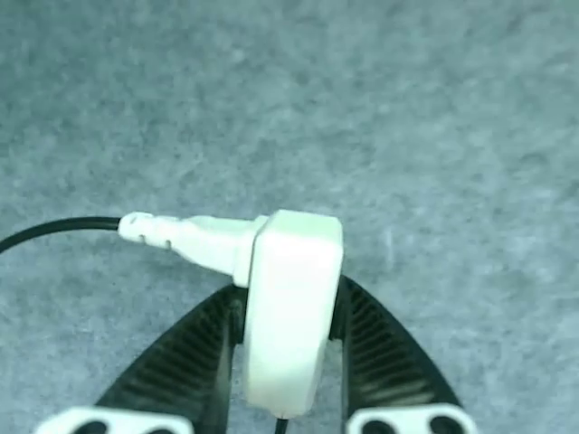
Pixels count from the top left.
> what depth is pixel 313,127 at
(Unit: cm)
Depth: 13.6 centimeters.
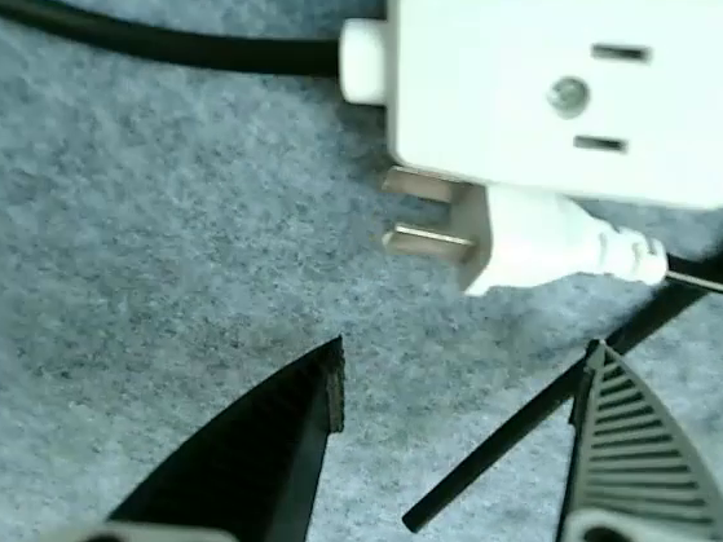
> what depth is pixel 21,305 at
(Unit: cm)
Depth: 13.4 centimeters.
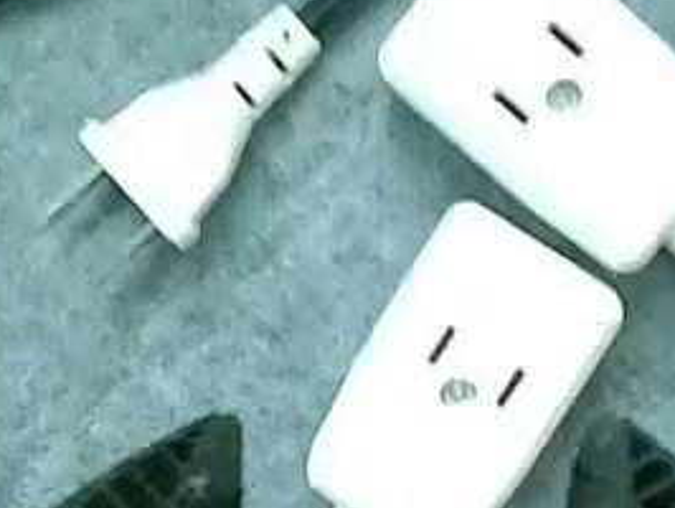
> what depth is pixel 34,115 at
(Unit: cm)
Depth: 20.2 centimeters.
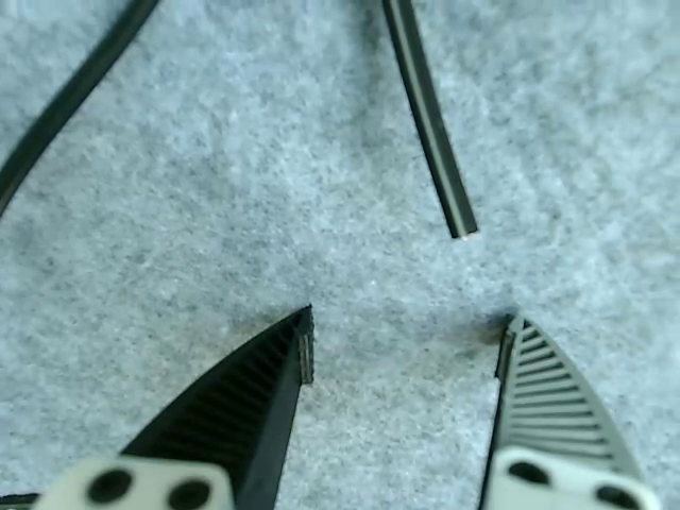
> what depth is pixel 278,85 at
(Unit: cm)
Depth: 9.2 centimeters.
